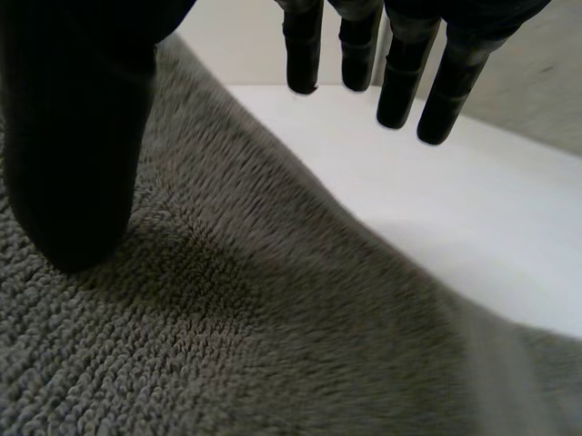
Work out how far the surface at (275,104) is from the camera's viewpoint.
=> The range from the camera to the surface at (275,104) is 630 mm.
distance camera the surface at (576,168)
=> The distance from the camera to the surface at (576,168) comes out to 468 mm.
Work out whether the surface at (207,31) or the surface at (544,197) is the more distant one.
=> In this photo, of the surface at (207,31) and the surface at (544,197), the more distant one is the surface at (207,31).
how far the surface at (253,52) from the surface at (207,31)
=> A string stretched from the surface at (253,52) to the surface at (207,31) would measure 91 mm.
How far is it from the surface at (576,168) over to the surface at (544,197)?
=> The distance separating the surface at (576,168) and the surface at (544,197) is roughly 135 mm.
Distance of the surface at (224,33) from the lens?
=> Judging by eye, the surface at (224,33) is 639 mm from the camera.
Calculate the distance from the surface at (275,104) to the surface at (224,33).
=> Straight-line distance, the surface at (275,104) to the surface at (224,33): 162 mm.
